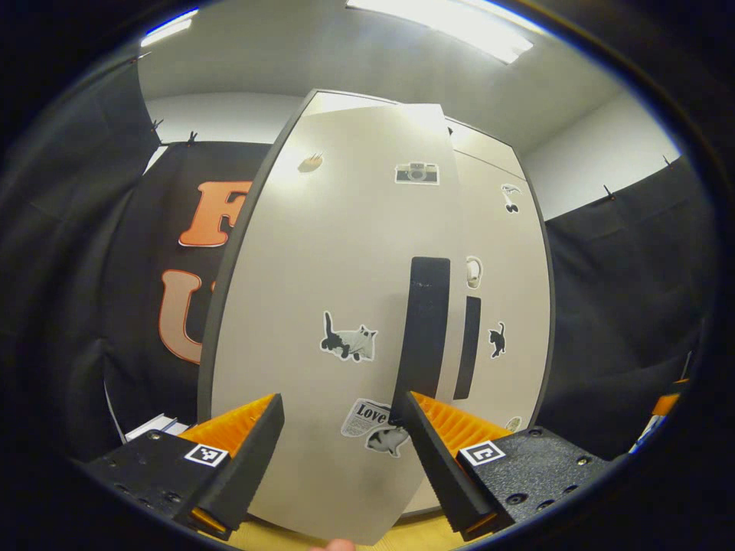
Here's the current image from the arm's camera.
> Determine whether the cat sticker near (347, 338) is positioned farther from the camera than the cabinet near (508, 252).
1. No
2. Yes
1
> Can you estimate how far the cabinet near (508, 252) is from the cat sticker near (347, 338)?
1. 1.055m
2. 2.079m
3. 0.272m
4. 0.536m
3
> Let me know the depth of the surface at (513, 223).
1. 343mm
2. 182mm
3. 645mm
1
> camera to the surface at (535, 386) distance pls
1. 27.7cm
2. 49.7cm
1
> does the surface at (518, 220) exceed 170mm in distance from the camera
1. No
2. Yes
2
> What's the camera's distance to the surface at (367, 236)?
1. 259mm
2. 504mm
1
